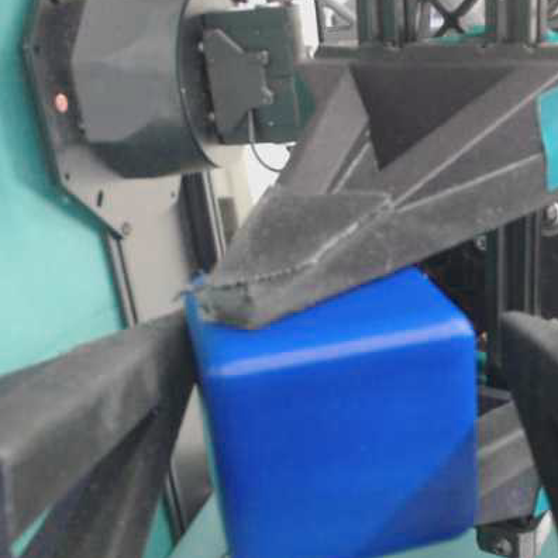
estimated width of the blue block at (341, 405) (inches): 1.5
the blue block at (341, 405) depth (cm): 12.8
